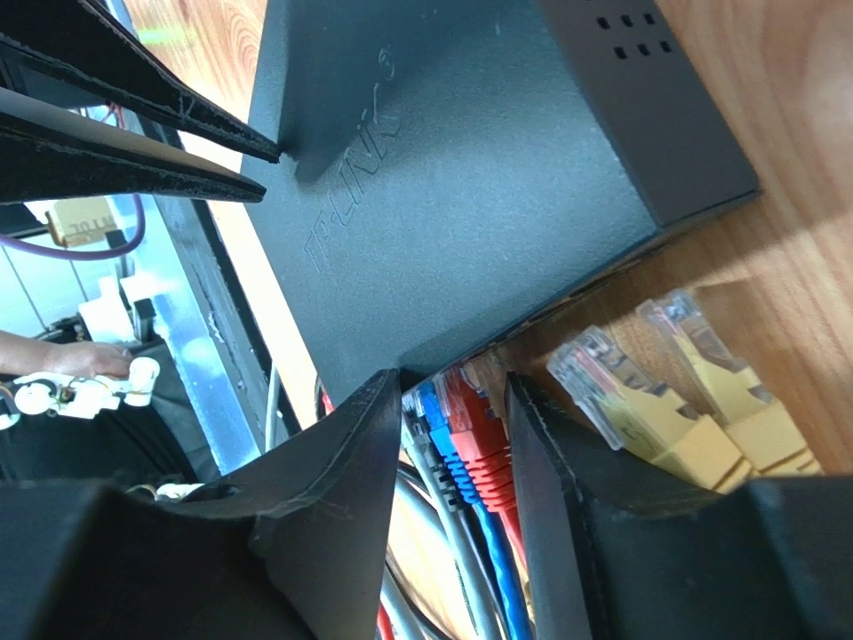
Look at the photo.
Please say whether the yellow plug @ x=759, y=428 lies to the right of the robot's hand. yes
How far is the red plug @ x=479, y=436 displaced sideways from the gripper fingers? right by 5 millimeters
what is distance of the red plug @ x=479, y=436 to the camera 139 millimeters
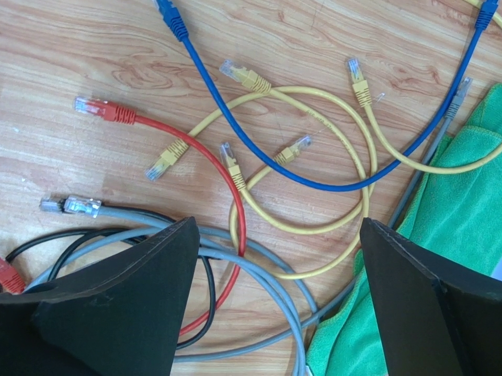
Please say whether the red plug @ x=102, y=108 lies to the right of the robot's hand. no
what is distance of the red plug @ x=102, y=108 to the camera 257 millimeters
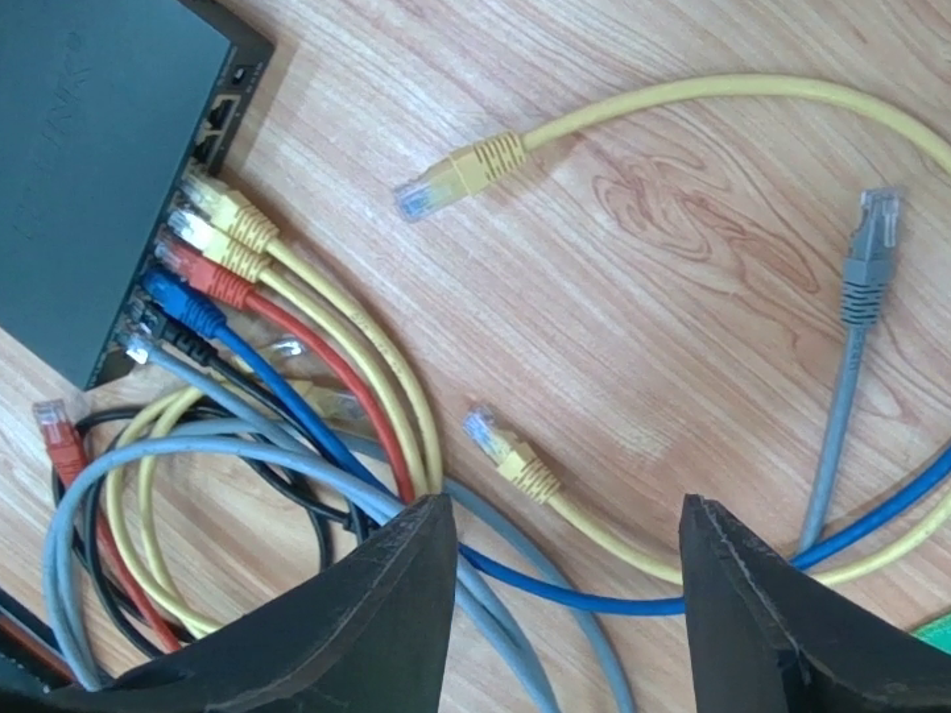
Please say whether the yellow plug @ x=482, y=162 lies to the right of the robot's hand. no
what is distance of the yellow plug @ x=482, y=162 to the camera 264 millimeters
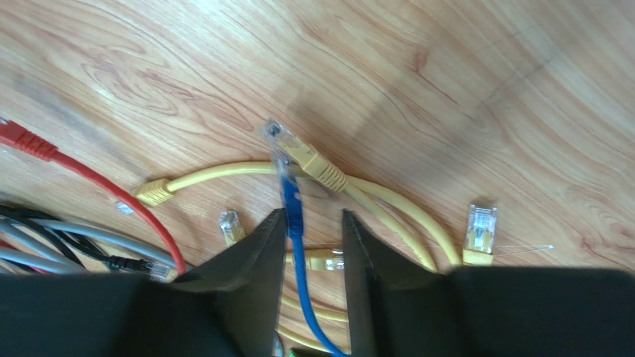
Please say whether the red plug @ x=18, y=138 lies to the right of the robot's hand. no
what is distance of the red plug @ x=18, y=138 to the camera 154 millimeters
